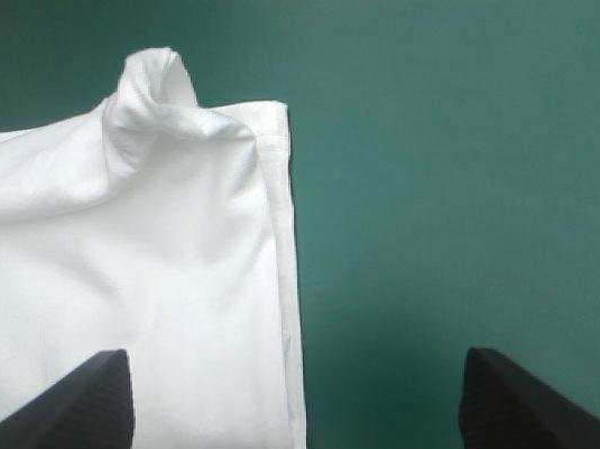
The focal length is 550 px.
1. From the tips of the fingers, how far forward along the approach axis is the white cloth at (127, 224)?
12 cm
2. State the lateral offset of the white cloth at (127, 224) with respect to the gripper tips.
left 7 cm
